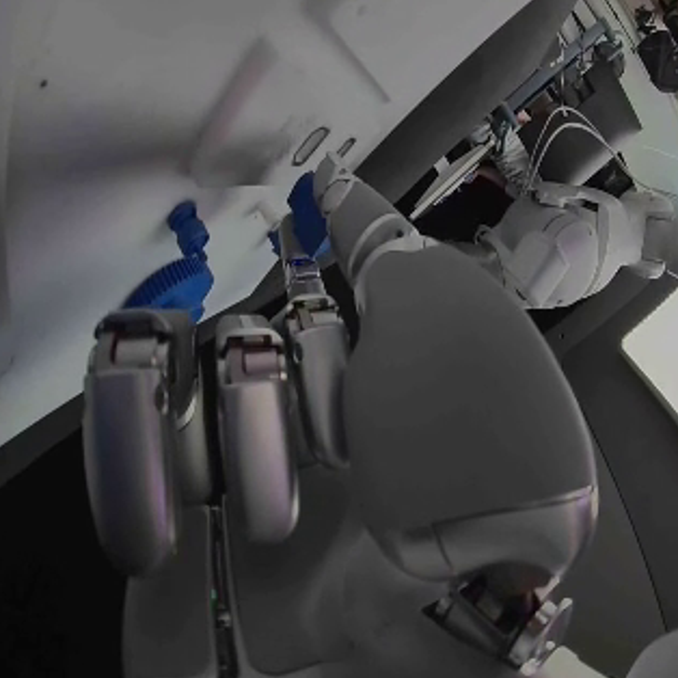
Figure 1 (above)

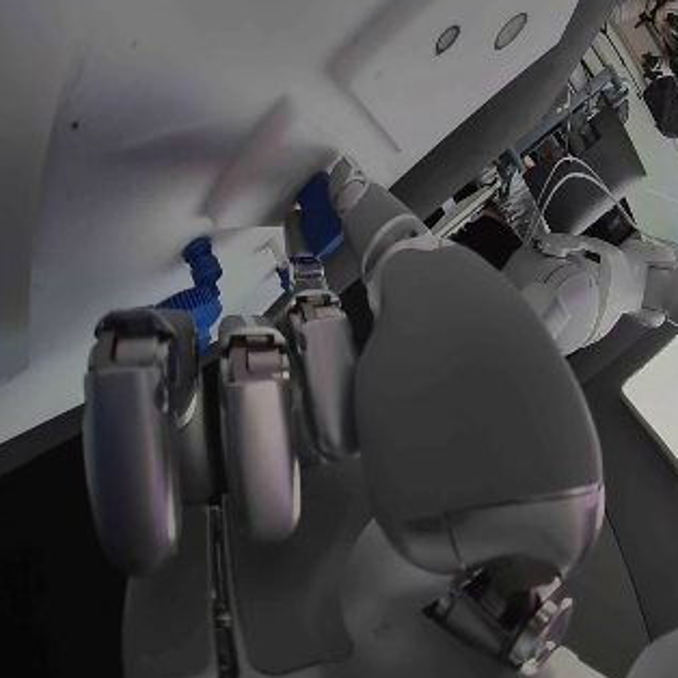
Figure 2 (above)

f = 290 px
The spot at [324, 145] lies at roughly 11.2 cm from the camera.
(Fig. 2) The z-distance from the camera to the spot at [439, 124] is 16.6 cm.
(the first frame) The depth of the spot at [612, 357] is 173.3 cm.
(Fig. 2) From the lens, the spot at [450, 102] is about 14.3 cm away.
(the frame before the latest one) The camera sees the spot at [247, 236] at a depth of 19.8 cm.
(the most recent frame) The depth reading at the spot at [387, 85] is 9.6 cm.
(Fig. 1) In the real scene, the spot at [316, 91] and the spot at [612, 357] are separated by 276.8 cm, point to point.
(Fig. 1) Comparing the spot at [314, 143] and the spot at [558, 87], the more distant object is the spot at [558, 87].
